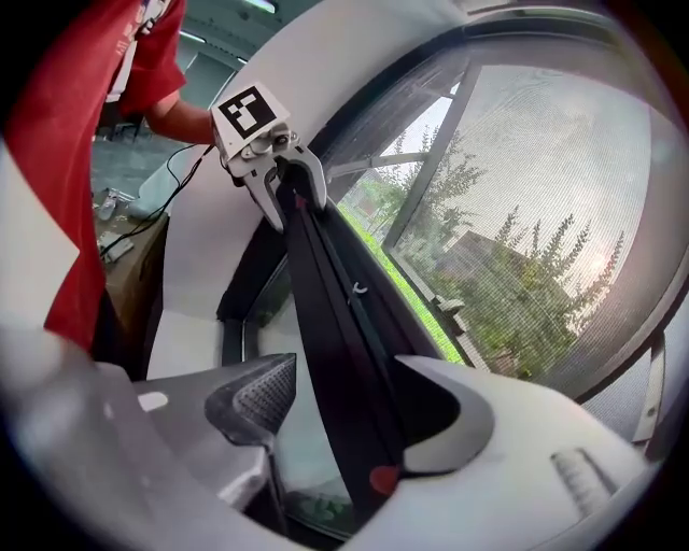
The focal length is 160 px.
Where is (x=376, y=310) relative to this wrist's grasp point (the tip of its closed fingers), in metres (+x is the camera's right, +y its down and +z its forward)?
(0.031, -0.029, 0.004)

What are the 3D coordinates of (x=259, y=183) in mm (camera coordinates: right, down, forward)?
(-105, -118, 182)

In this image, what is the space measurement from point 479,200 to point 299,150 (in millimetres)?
425

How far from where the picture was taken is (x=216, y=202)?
1.154ft

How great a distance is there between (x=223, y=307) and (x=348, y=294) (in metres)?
0.735

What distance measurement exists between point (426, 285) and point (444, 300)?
0.250ft

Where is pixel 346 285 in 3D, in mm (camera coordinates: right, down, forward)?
(3, 8, 125)

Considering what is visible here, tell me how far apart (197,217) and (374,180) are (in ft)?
1.699

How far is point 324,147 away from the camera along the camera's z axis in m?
0.329

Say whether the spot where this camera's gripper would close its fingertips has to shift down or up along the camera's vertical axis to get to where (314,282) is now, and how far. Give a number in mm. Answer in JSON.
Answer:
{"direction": "up", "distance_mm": 47}

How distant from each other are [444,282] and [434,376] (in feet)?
1.453

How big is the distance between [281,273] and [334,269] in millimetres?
489

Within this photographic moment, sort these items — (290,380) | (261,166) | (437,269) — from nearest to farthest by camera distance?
(290,380) → (261,166) → (437,269)

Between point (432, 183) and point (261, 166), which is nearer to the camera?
point (261, 166)

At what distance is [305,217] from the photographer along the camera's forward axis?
251 millimetres

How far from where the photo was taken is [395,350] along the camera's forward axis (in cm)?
9.6

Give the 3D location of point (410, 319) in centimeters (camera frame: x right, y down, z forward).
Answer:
(4.3, 2.8, 9.7)

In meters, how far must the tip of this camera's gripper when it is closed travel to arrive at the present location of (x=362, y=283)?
0.054

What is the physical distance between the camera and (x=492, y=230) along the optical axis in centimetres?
29.9

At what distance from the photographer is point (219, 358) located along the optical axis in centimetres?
58.2

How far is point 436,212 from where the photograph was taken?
43.8 cm

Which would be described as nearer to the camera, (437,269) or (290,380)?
(290,380)

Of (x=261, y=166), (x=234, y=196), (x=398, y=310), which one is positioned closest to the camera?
(x=398, y=310)

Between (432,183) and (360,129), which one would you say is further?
(432,183)

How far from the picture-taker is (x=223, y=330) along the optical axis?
26.65 inches

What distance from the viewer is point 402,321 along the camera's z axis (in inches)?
3.92

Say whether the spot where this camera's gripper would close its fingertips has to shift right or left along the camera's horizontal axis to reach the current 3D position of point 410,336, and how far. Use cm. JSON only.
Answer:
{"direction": "right", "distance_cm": 5.0}
